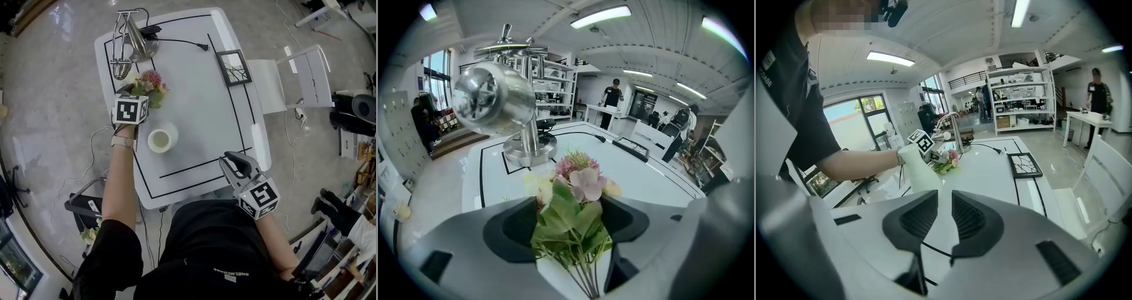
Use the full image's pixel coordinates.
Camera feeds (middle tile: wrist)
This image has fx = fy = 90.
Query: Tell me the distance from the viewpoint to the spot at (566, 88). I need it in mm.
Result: The estimated depth of the spot at (566, 88) from the camera is 3063 millimeters.
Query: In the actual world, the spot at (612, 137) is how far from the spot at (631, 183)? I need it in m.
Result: The distance from the spot at (612, 137) to the spot at (631, 183) is 0.265 meters.
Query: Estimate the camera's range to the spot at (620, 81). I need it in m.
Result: In this image, the depth of the spot at (620, 81) is roughly 3.878 meters.
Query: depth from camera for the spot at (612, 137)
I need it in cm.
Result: The spot at (612, 137) has a depth from the camera of 39.9 centimeters.
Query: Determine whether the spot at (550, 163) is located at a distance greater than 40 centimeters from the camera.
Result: No.
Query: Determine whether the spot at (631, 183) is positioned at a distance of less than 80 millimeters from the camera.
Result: No.
